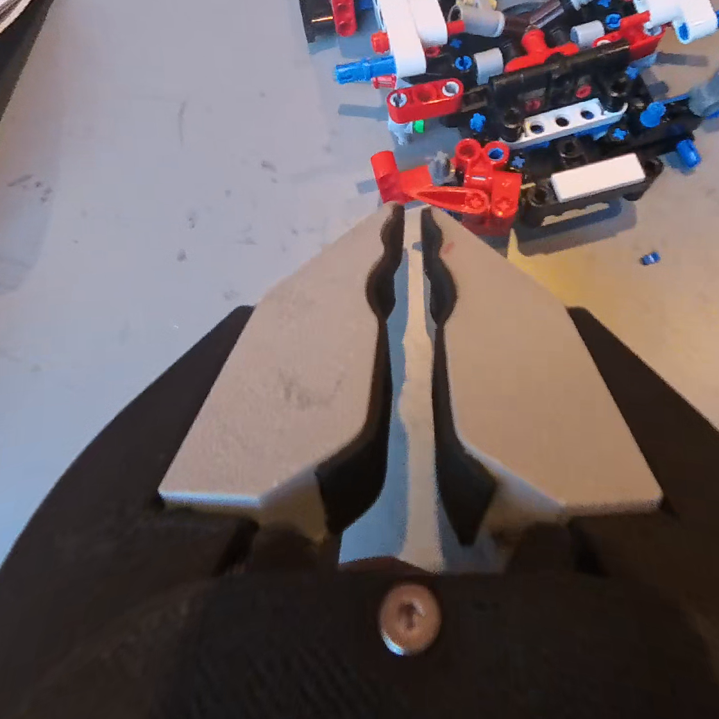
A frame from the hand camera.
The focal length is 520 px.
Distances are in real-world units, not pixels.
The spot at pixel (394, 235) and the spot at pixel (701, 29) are 0.112 meters apart.
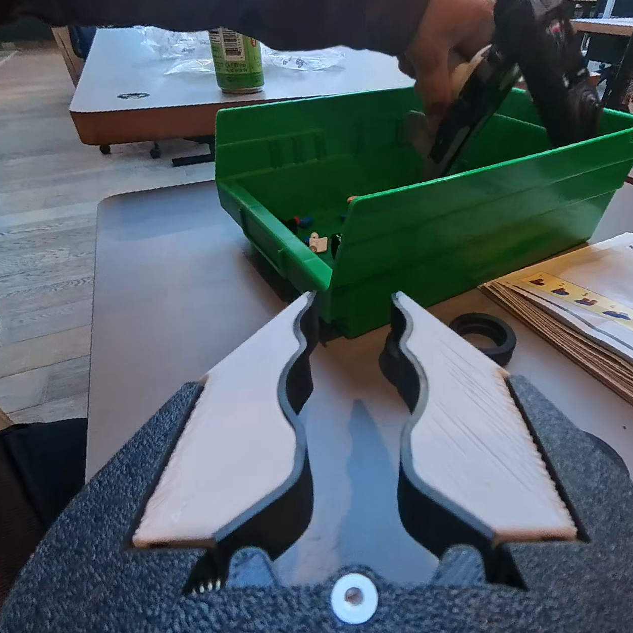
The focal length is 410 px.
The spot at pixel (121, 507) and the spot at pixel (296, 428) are 0.032 meters apart.
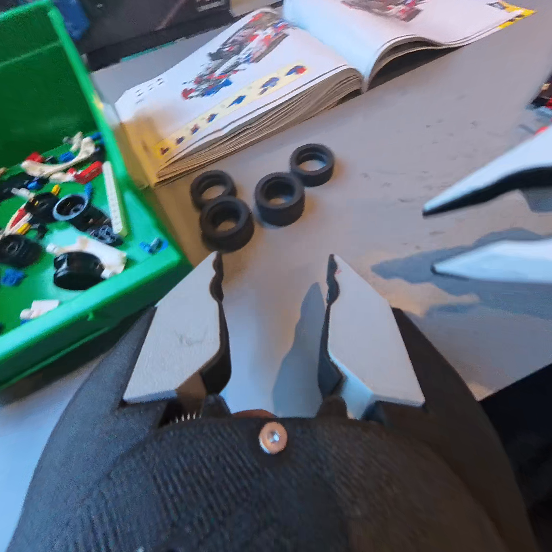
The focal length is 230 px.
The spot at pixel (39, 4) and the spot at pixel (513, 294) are 0.461 meters apart.
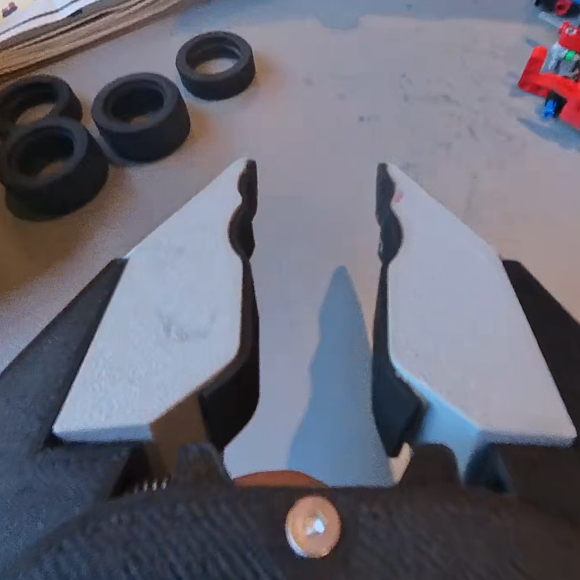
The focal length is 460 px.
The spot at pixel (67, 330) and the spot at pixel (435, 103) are 0.213 meters apart.
